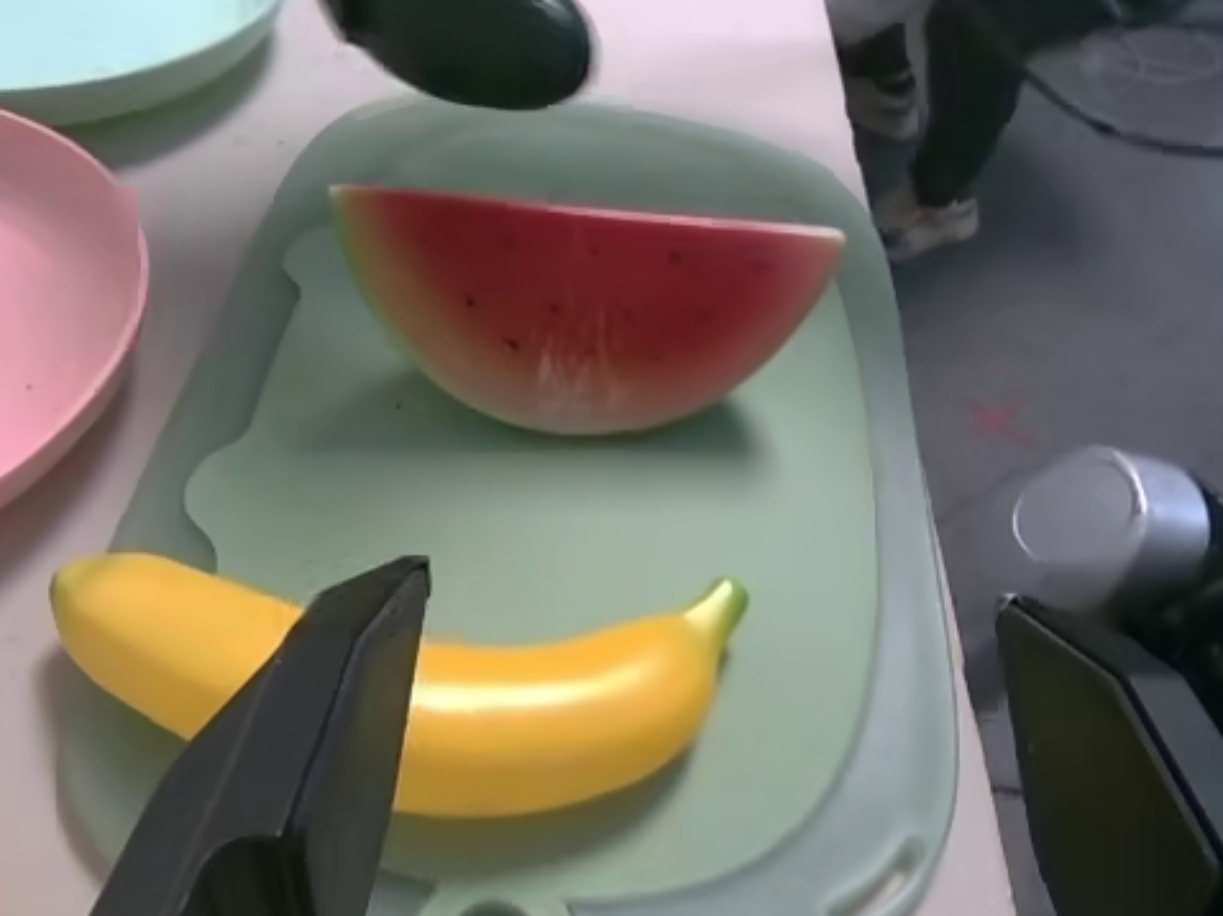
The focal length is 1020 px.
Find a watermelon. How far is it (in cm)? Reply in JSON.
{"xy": [564, 318], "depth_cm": 26.4}
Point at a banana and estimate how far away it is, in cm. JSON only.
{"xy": [523, 727], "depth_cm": 20.4}
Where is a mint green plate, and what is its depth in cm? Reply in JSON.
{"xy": [786, 848], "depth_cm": 23.0}
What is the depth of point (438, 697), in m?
0.20
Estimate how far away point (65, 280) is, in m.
0.31
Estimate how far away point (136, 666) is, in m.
0.21
